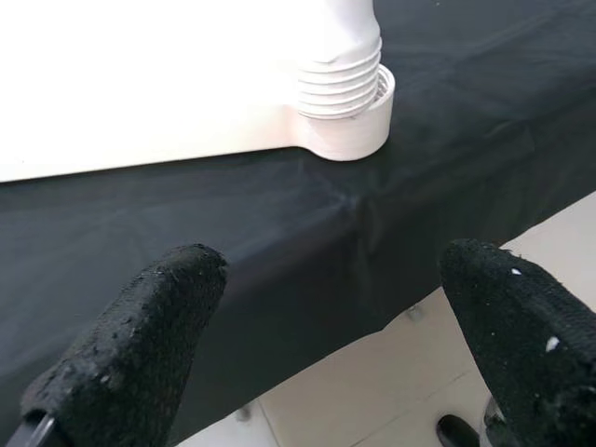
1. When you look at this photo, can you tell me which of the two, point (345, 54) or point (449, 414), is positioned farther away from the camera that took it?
point (449, 414)
